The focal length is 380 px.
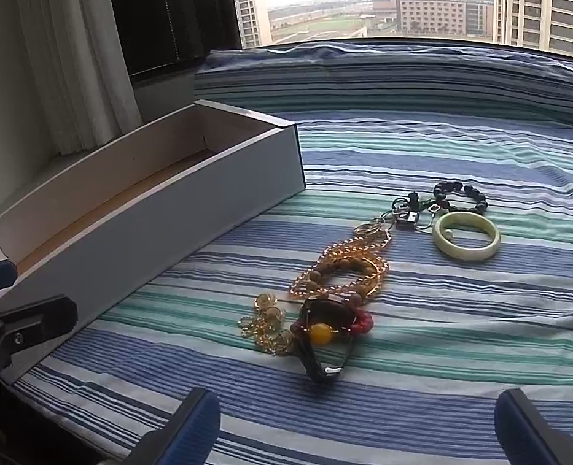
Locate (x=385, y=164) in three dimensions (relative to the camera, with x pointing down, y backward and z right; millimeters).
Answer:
(-105, -554, 147)

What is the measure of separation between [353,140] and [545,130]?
0.38 m

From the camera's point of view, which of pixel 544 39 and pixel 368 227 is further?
pixel 544 39

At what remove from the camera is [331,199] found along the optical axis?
50.2 cm

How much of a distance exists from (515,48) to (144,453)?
93.9cm

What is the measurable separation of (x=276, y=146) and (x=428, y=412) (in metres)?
0.36

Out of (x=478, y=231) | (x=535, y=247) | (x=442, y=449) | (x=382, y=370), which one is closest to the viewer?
(x=442, y=449)

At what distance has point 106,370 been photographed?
33.7 cm

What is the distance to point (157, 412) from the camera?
29.3 centimetres

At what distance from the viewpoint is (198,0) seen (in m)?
0.92

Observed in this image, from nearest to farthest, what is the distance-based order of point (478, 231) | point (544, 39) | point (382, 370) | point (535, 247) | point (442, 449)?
point (442, 449) < point (382, 370) < point (535, 247) < point (478, 231) < point (544, 39)

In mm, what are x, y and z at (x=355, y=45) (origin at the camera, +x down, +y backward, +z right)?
(-442, -796, 140)

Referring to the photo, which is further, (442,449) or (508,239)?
(508,239)

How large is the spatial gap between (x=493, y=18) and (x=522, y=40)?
88mm

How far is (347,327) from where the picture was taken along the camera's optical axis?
0.30 metres

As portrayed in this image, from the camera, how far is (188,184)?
42.5cm

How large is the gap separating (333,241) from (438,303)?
0.481ft

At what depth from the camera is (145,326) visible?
38.1 cm

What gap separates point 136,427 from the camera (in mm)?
283

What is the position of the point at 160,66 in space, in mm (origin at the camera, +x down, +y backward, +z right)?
(-537, -1092, -421)

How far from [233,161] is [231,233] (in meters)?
0.09

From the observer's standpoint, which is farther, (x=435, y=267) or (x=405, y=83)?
(x=405, y=83)

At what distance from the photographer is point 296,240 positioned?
445mm
